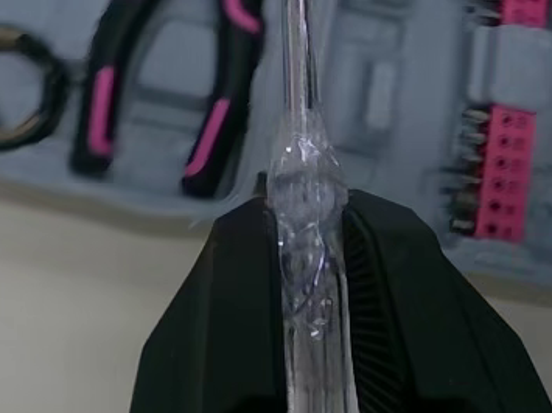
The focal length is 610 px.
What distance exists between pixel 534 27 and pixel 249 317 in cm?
18.5

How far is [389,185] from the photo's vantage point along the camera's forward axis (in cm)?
20.4

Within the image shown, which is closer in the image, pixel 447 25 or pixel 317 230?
pixel 317 230

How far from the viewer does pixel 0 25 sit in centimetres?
19.7

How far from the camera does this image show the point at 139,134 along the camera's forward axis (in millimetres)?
199

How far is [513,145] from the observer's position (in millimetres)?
204

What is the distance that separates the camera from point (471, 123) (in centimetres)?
20.7

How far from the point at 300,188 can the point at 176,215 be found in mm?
108

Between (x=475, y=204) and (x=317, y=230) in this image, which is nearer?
(x=317, y=230)

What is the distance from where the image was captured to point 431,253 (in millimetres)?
75

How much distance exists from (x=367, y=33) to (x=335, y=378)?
0.462 ft

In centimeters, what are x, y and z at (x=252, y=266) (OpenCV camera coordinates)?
(-0.3, 0.7, 7.4)

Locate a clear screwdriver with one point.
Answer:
(303, 176)

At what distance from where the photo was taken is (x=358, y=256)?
83 millimetres

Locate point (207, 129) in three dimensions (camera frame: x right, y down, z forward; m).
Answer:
(-0.022, -0.025, 0.198)

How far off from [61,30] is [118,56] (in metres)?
0.024

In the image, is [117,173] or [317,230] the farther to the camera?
[117,173]

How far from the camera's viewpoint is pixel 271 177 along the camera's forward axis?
0.336 feet
